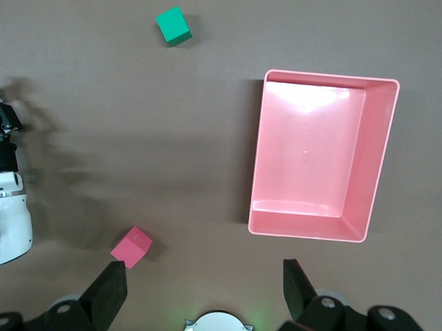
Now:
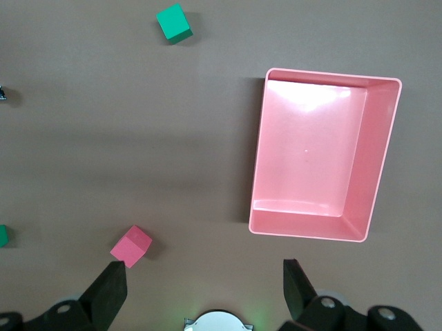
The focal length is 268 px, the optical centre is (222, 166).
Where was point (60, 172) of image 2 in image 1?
[61, 173]
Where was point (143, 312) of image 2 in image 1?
[144, 313]
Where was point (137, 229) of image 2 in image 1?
[137, 230]
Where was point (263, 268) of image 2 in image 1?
[263, 269]
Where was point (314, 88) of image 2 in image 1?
[313, 89]
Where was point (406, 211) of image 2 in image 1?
[405, 211]
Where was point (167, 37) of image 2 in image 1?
[167, 39]
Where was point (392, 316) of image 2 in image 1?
on the gripper
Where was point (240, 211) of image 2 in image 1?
[240, 212]
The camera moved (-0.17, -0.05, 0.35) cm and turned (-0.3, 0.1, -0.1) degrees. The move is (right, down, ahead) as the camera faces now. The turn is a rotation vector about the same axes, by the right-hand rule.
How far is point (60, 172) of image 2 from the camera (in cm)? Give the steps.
Same point in image 1: (61, 173)
Lens distortion: small
Without the rotation = (61, 173) rotated by (0.3, -0.1, 0.1) degrees = (60, 171)
Disparity in y = 171 - 172 = -1 px, too small to triangulate
Depth: about 63.3 cm
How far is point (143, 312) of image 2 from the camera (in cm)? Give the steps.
Same point in image 1: (144, 313)
Lens distortion: small
Without the rotation = (144, 313) rotated by (0.3, -0.1, 0.1) degrees = (143, 311)
Disparity in y = 311 - 312 = -1 px, too small to triangulate
Depth: about 72.4 cm
